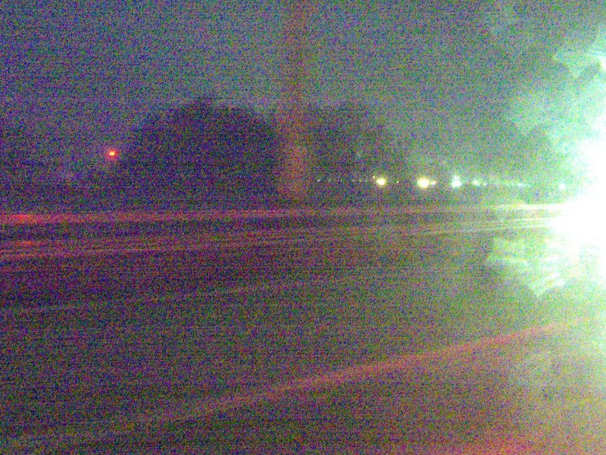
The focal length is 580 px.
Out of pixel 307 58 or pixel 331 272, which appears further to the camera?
pixel 307 58

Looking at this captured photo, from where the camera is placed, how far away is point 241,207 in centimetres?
1192

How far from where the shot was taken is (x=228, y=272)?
10883 mm

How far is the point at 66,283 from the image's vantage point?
30.6 feet

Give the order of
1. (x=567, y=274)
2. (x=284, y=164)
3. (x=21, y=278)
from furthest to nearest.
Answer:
(x=284, y=164) → (x=567, y=274) → (x=21, y=278)

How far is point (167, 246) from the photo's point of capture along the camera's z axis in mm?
10488

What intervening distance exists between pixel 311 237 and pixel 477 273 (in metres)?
3.47

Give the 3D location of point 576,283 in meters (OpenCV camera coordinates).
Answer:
(4.46, 0.88, 9.40)

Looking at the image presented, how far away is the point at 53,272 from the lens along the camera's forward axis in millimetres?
9749

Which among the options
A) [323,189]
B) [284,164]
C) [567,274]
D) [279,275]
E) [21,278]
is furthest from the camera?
[284,164]

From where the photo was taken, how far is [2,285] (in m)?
8.93

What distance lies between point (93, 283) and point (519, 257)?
29.6 ft

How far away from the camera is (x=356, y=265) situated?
12.5 m

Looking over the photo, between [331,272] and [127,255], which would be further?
[331,272]

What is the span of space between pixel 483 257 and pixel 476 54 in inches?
452

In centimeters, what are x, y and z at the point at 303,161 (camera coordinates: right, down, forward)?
(2, -149, 1349)

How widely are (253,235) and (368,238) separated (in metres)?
3.41

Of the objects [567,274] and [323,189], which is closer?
[567,274]

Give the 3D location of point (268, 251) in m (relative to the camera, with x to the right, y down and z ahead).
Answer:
(-0.70, 0.46, 11.95)

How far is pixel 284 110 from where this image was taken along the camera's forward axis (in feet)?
43.2

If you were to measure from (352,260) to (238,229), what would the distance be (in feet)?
9.01

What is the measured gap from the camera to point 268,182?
11905 mm

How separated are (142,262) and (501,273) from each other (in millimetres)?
6633
